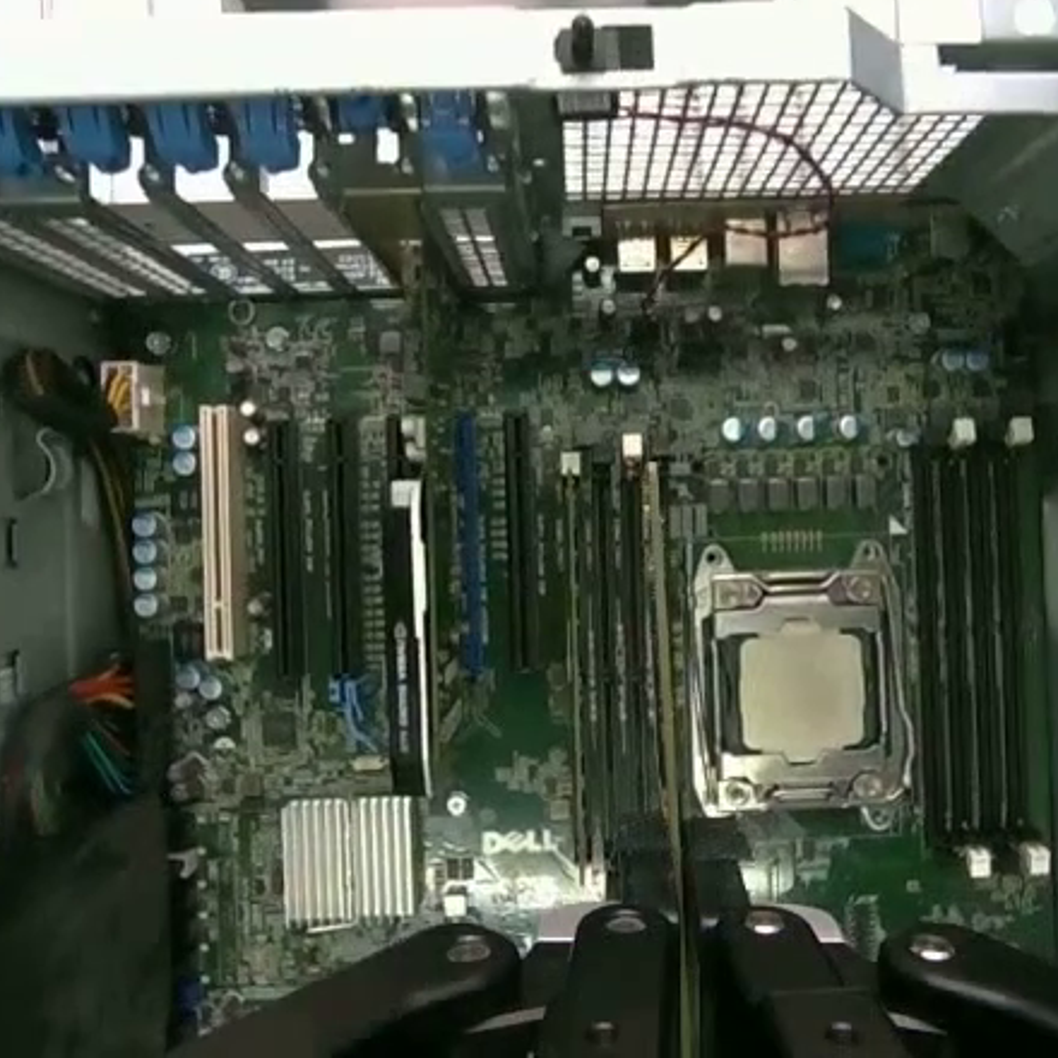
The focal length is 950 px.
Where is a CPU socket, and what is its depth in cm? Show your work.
Pixel: (799, 720)
Opposite edges: (795, 569), (805, 807)
Size in the image = √((805 − 795)² + (807 − 569)²) = 238 px
Physical size ≈ 8.4 cm
Depth = focal length × physical size / size in the image = 950 × 8.4 / 238 = 33.5 cm
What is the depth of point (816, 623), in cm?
33.4
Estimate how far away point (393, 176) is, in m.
0.23
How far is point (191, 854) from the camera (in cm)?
32.7
